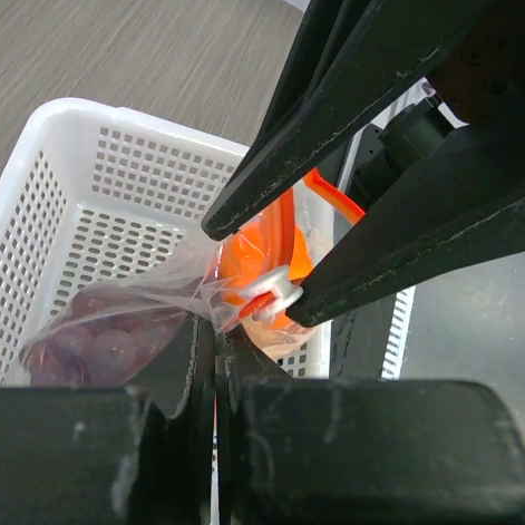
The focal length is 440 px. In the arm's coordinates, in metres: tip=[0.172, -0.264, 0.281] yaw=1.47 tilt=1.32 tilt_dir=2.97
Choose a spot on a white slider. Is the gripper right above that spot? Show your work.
White slider: pixel (274, 282)
Going straight down, the gripper lands at: (212, 313)
Gap right in the picture: about 0.005 m
Gap up in the picture: about -0.003 m
Picture right, in the arm's axes = (cos(yaw), sin(yaw)) = (cos(1.47), sin(1.47)) = (0.101, 0.995)
Picture up, in the arm's axes = (-sin(yaw), cos(yaw)) = (-0.995, 0.101)
Move = gap right * picture right + gap up * picture up = 0.005 * (0.101, 0.995) + (-0.003) * (-0.995, 0.101) = (0.003, 0.005) m
New position = tip + move = (0.172, -0.264) + (0.003, 0.005) = (0.175, -0.259) m
Length of the move = sqrt(0.003^2 + 0.005^2) = 0.006 m
Lined up (within 0.02 m)? 0.006 < 0.02, so yes
